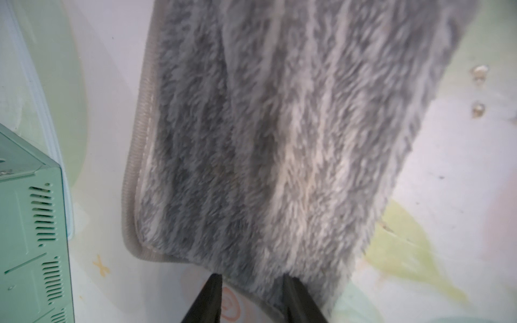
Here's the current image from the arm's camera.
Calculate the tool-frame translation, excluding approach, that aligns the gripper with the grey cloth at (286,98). Right by 0.5 inches, then up by 3.1 inches
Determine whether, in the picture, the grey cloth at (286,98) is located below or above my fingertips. Above
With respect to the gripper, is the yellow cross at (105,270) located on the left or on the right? Left
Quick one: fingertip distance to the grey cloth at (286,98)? 3.2 inches
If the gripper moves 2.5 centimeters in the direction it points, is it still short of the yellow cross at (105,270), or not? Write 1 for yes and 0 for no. 1
